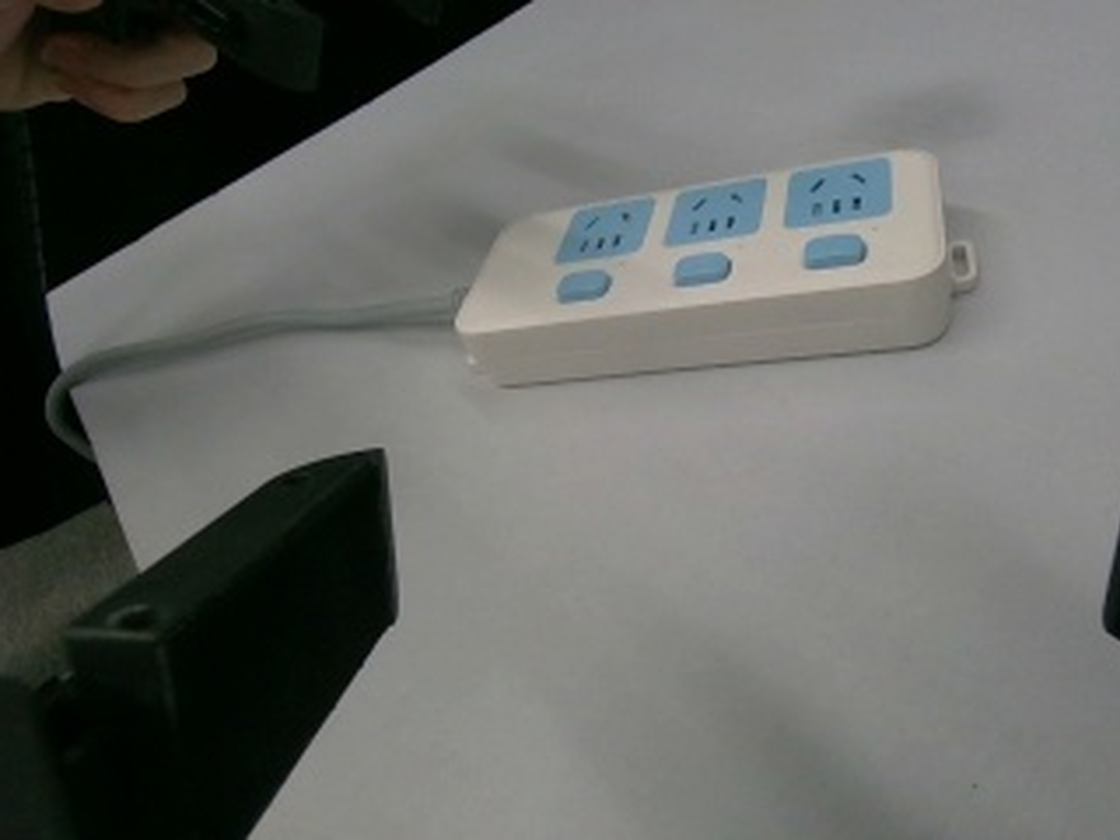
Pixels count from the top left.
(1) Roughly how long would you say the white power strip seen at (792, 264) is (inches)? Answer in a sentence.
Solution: At full length, the white power strip seen at (792, 264) measures close to 6.3 inches.
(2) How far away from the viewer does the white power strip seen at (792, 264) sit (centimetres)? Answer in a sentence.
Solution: The z-distance from the camera to the white power strip seen at (792, 264) is 23.0 centimetres.
